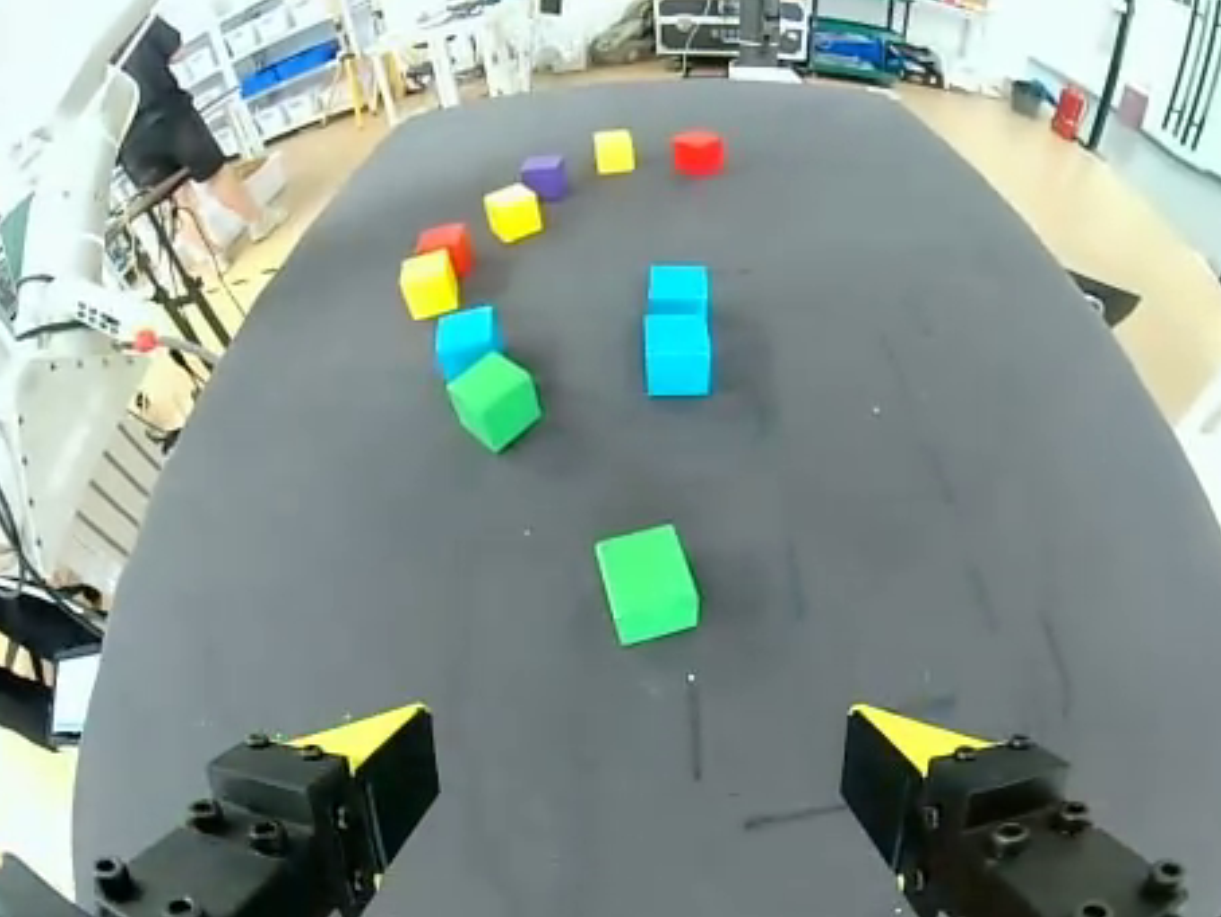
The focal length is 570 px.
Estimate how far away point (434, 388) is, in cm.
29.1
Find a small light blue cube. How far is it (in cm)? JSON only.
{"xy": [466, 334], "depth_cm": 26.7}
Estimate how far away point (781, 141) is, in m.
0.46
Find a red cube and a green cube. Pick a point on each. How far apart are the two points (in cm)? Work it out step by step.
Red cube: at (700, 151), depth ≈ 39.6 cm
Green cube: at (646, 574), depth ≈ 19.6 cm
Offset in the image plane ≈ 32.0 cm
Depth offset = 39.6 − 19.6 = 20.0 cm
Straight-line distance = √(offset in the image plane² + depth offset²) = √(32.0² + 20.0²) = 37.7 cm
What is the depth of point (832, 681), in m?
0.20
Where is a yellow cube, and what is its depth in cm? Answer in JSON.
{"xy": [515, 211], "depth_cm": 35.3}
